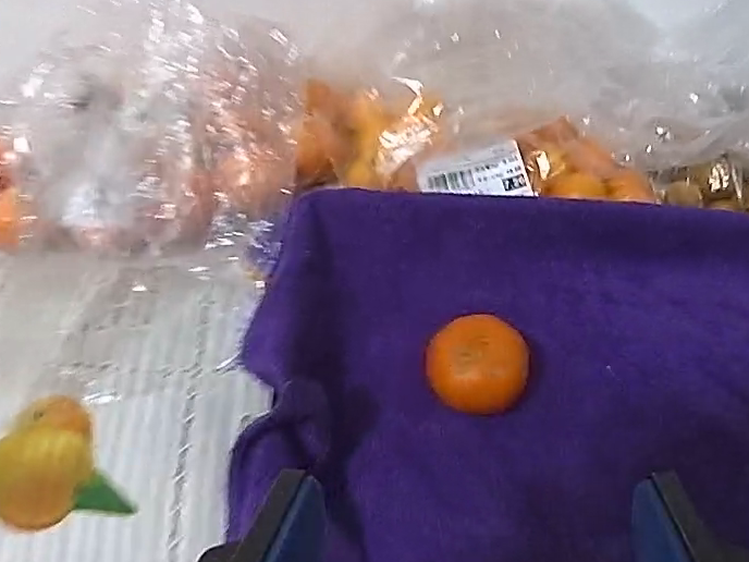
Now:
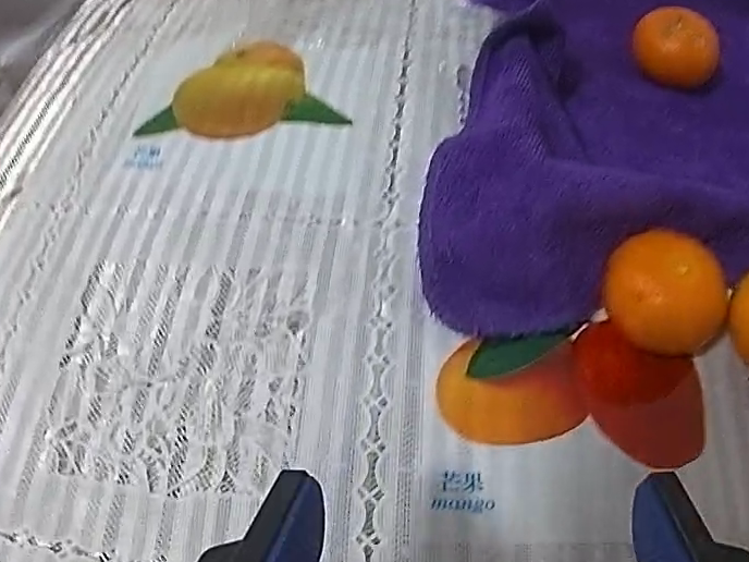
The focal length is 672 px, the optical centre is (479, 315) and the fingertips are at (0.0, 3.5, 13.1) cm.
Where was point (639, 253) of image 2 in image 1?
out of view
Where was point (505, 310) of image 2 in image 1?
out of view
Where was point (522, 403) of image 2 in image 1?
out of view
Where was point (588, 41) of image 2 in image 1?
[380, 362]
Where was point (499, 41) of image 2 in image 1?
[251, 439]
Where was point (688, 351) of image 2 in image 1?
out of view
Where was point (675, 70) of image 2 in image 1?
[475, 399]
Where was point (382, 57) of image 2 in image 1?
[167, 409]
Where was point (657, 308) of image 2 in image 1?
out of view
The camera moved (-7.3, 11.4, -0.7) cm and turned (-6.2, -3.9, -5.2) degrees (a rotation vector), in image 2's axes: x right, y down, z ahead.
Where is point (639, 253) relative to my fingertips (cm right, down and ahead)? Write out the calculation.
Same point in image 1: out of view, so can't triangulate
Estimated depth ≈ 19.7 cm
Right of the camera = (x - centre x) · depth / focal length = (639 - 479) · 19.7 / 672 = 4.7 cm
Down from the camera = (y - centre y) · depth / focal length = (253 - 315) · 19.7 / 672 = -1.8 cm
Offset = (right, down, depth) - fingertips = (4.7, -1.8, 19.7) - (0.0, 3.5, 13.1) = (4.7, -5.3, 6.6) cm
Would closing now pinch that exact spot? no
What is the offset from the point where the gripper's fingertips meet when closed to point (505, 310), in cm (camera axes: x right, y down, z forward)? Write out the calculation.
Same point in image 1: out of view, so can't triangulate
Estimated depth ≈ 20.0 cm
Right of the camera = (x - centre x) · depth / focal length = (505 - 479) · 20.0 / 672 = 0.8 cm
Down from the camera = (y - centre y) · depth / focal length = (310 - 315) · 20.0 / 672 = -0.1 cm
Offset = (right, down, depth) - fingertips = (0.8, -0.1, 20.0) - (0.0, 3.5, 13.1) = (0.8, -3.6, 6.9) cm
Would closing now pinch that exact spot? no
